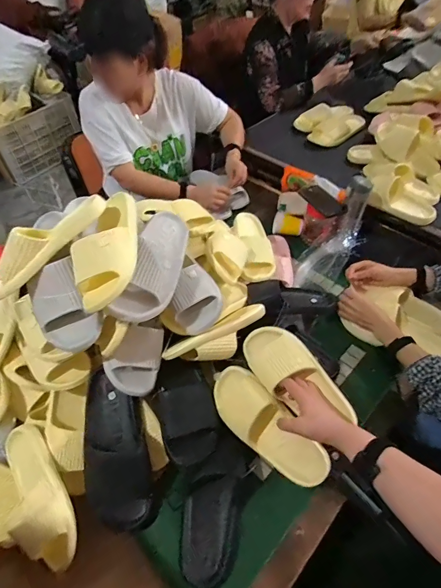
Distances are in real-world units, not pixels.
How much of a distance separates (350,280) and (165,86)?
926mm

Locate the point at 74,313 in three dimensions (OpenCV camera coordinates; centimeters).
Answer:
(-25.2, 3.3, 61.2)

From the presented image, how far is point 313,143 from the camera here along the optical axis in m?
1.482

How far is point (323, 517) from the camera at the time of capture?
2.218 feet

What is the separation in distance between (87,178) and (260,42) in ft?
3.313

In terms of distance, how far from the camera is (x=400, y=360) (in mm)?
857

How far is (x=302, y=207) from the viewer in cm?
114.9

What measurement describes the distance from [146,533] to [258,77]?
185.6 centimetres

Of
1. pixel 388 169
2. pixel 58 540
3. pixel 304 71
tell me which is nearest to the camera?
pixel 58 540

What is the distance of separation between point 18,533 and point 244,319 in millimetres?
568

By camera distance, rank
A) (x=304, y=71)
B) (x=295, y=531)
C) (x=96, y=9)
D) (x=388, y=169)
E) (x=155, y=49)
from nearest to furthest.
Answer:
(x=295, y=531)
(x=96, y=9)
(x=155, y=49)
(x=388, y=169)
(x=304, y=71)

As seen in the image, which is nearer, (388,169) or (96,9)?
(96,9)

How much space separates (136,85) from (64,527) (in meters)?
1.195

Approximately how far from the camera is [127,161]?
124.5cm

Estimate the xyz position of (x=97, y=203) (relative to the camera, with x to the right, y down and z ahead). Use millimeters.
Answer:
(-219, -161, 630)

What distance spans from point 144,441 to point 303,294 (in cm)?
54.7

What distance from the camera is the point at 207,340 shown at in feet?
2.285

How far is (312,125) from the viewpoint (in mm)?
1494

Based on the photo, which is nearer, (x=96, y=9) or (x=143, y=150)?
(x=96, y=9)

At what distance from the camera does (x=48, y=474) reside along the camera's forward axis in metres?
0.641

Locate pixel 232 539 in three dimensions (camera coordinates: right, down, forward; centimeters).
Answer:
(2.1, 43.3, 62.6)

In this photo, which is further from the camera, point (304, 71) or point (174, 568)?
point (304, 71)

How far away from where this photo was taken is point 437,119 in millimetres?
1440
